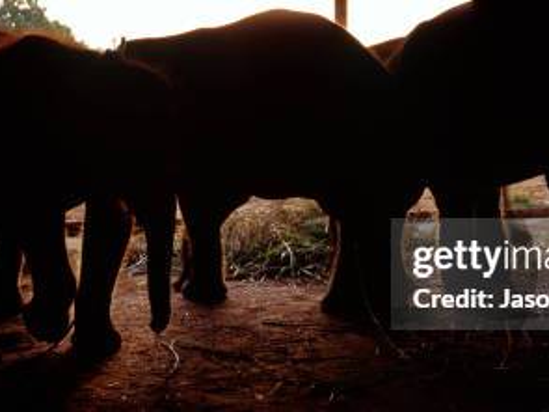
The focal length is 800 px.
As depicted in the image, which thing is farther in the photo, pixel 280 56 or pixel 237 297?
pixel 237 297

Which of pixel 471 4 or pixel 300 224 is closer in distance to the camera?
pixel 471 4

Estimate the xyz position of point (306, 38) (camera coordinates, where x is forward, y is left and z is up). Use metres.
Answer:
(3.97, -0.16, 0.83)

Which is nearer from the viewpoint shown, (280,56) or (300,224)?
(280,56)

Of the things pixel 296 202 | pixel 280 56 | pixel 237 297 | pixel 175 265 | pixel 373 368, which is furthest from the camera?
pixel 296 202

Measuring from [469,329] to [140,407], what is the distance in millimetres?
1769

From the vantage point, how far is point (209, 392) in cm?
276

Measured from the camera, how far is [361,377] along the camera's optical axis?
9.69 feet

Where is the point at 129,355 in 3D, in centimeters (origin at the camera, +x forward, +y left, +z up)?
(325, 58, -60)

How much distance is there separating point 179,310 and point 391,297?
43.7 inches

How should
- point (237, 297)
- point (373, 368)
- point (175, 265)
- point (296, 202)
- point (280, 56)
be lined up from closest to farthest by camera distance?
point (373, 368)
point (280, 56)
point (237, 297)
point (175, 265)
point (296, 202)

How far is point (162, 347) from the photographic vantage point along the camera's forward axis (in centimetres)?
339

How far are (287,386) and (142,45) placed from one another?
7.00 ft

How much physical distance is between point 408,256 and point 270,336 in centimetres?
224

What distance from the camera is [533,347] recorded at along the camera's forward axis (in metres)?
3.34

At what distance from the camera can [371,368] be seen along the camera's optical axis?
10.1ft

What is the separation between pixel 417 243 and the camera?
5881mm

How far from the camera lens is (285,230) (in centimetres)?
603

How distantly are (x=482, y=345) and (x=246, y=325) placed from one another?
1.12m

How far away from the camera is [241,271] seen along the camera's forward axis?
5392mm

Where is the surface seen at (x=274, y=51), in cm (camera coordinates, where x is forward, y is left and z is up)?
(397, 0, 76)

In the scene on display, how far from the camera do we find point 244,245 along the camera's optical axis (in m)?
5.80

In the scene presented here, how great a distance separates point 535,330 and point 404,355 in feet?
2.47
